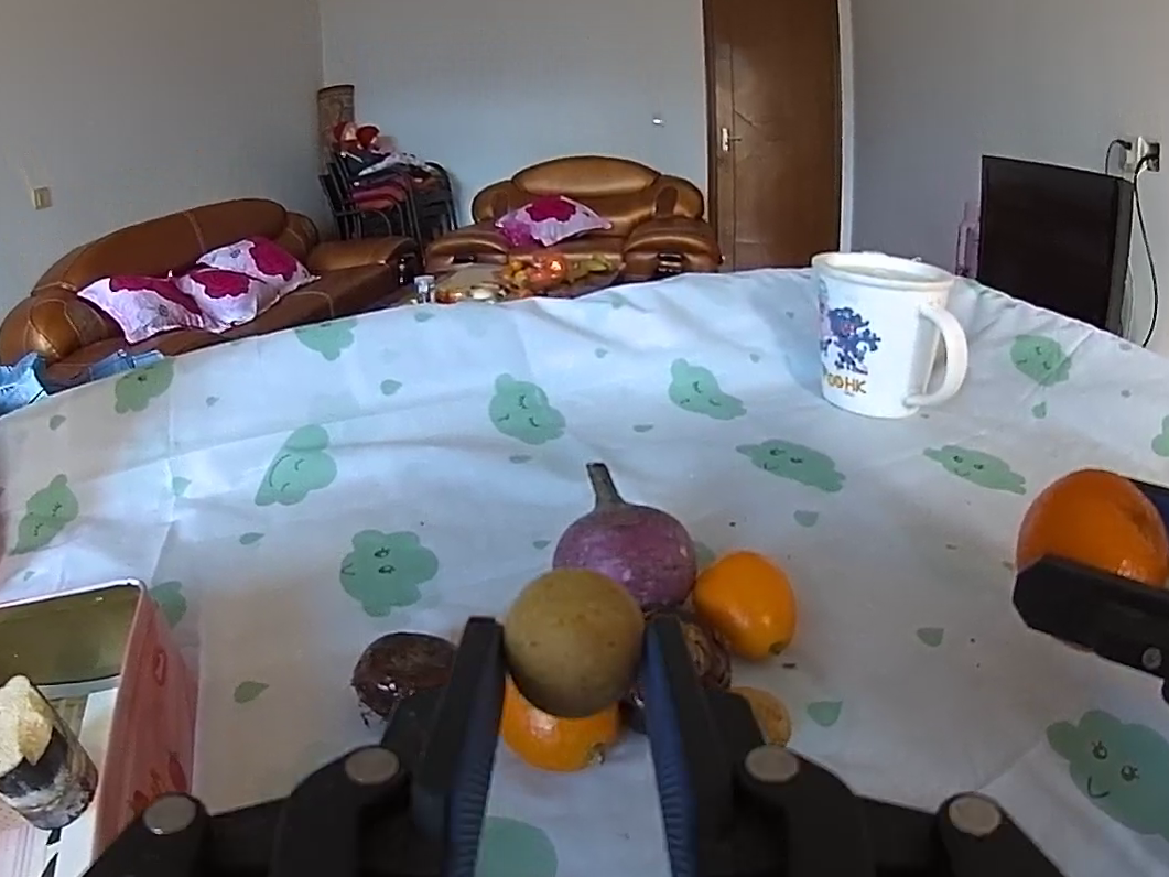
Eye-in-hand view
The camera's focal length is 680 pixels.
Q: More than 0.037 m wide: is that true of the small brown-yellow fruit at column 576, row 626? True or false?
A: False
